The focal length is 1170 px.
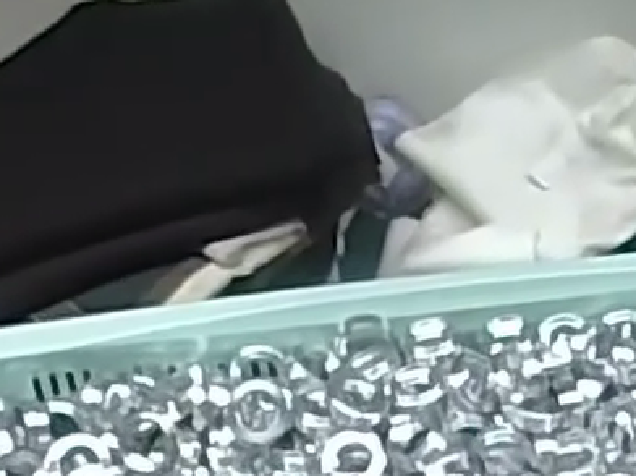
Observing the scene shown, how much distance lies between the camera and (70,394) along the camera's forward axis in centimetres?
42.8

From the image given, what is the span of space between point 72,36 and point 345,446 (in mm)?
289

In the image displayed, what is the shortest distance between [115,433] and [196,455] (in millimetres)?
31

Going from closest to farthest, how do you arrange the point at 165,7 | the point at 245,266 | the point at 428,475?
the point at 428,475
the point at 245,266
the point at 165,7

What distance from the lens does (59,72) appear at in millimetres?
591

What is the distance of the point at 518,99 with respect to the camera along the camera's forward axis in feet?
2.105

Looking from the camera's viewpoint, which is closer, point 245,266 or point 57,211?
point 245,266

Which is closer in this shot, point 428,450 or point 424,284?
point 428,450

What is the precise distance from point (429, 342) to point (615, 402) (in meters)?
0.071

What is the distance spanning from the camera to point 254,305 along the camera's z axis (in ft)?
1.501

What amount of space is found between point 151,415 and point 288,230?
0.148 metres

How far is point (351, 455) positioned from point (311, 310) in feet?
0.244

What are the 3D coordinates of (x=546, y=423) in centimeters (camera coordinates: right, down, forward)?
(7.7, 6.2, 39.1)

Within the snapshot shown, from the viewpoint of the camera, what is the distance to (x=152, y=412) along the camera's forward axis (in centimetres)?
41.4

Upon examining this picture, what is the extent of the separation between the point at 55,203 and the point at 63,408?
177 mm

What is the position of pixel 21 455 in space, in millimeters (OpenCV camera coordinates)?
(-102, 75, 409)

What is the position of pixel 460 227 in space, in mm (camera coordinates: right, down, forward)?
(73, -5, 597)

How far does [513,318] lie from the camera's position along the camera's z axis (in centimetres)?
42.4

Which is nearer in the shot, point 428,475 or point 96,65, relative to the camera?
point 428,475

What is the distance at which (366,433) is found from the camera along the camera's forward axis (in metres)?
0.394

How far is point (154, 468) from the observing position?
0.406 m

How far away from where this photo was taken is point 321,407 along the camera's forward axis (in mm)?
402

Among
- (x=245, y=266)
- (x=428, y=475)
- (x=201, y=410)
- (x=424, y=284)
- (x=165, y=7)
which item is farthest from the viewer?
(x=165, y=7)
